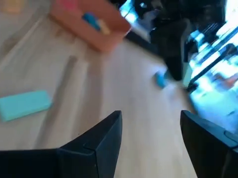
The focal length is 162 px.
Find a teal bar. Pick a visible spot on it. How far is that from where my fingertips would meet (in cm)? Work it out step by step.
Where the fingertips would meet: at (153, 117), depth ≈ 10.9 cm
Teal bar: at (22, 105), depth ≈ 21.8 cm
Ahead = object depth - fingertip depth = 21.8 - 10.9 = 10.9 cm
Right of the fingertips ≈ -16.8 cm
Down from the fingertips ≈ 0.2 cm
Distance = √(ahead² + right² + down²) = √(10.9² + (-16.8)² + 0.2²) = 20.0 cm
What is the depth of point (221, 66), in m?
3.751
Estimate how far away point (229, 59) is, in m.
3.616
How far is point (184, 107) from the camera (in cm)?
53.7
